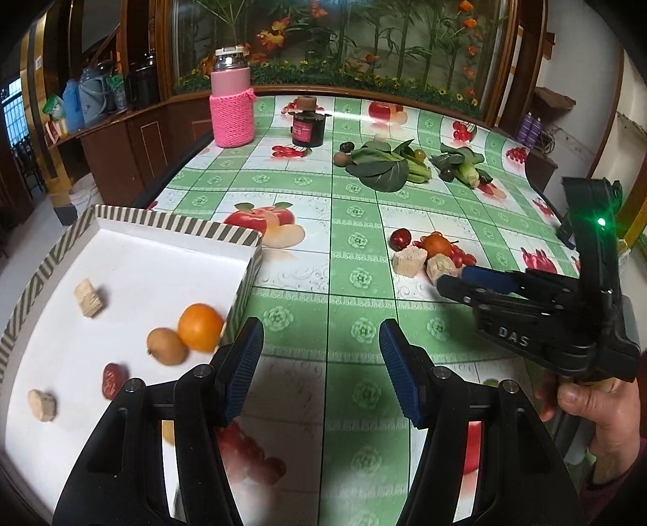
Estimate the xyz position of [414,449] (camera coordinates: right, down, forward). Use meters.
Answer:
(0.063, 0.125, 0.126)

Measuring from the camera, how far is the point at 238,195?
0.972 feet

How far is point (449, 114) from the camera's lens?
3.340 feet

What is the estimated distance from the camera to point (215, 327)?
0.488ft

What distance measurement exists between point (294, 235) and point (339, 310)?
0.10m

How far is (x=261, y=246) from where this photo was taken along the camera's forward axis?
203mm

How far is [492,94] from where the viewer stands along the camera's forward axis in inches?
36.48

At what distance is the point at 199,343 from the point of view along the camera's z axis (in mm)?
142

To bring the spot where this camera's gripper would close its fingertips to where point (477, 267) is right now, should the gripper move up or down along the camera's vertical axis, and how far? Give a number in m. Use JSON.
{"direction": "up", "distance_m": 0.032}

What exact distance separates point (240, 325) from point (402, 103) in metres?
1.26

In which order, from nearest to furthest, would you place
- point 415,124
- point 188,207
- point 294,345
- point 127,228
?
1. point 294,345
2. point 127,228
3. point 188,207
4. point 415,124

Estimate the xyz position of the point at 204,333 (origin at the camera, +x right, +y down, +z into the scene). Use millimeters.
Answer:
(-74, 44, 143)

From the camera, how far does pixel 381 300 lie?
8.30 inches

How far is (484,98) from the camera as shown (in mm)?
977

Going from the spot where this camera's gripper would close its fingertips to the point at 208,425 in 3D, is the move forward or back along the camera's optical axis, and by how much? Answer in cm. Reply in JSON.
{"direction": "back", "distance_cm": 7.6}

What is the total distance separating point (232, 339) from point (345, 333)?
0.09 m

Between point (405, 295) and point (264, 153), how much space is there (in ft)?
1.06

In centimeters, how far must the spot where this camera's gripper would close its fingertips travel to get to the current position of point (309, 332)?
5.8

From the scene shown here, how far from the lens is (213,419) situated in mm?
62

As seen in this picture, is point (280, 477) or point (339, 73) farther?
point (339, 73)

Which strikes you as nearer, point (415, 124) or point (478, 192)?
point (478, 192)

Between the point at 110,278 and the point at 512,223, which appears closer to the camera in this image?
the point at 110,278

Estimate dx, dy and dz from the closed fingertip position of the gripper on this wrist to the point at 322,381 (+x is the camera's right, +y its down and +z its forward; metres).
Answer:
(0.002, 0.046, 0.029)

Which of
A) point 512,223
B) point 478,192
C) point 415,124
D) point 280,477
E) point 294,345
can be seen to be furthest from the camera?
point 415,124

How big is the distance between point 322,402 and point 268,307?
0.09 metres

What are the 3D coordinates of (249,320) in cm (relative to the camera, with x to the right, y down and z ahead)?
(-3.4, 2.7, 11.4)

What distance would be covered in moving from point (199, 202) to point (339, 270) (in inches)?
7.78
